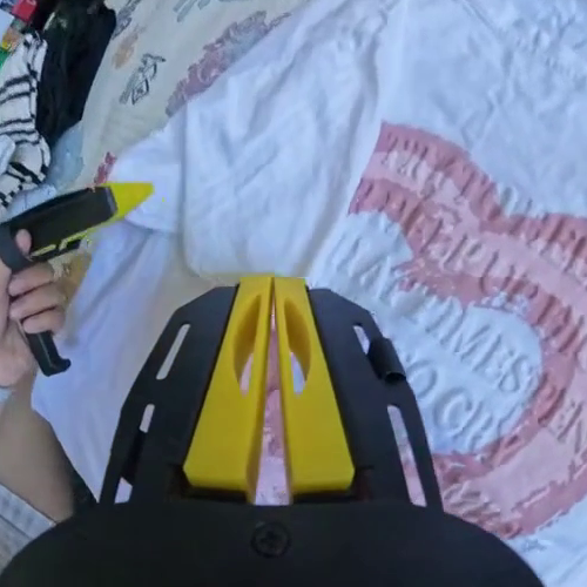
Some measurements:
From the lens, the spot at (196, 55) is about 36.2 cm away.
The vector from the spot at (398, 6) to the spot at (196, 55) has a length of 26.6 cm.
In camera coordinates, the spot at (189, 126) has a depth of 34.3 cm.
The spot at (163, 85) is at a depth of 38.9 cm.
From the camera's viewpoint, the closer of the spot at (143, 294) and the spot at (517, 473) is the spot at (517, 473).
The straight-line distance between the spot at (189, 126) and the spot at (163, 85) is 12.5 cm.
